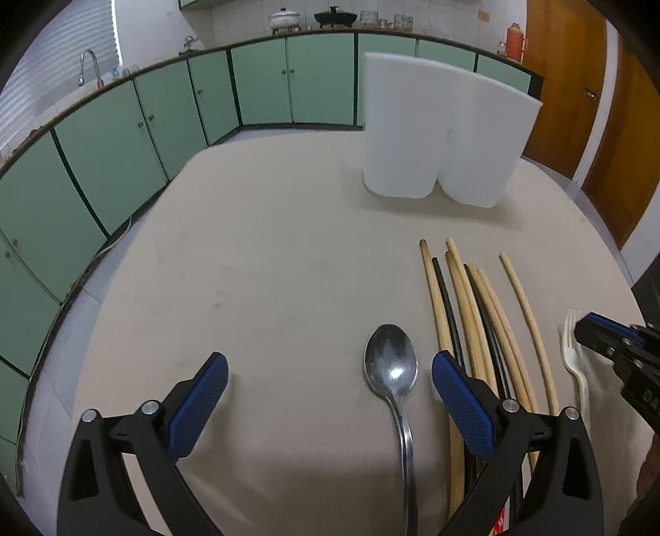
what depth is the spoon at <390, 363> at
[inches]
Around 4.5 in

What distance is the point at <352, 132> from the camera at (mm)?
Around 305 mm

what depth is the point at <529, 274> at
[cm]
Around 15.6 cm

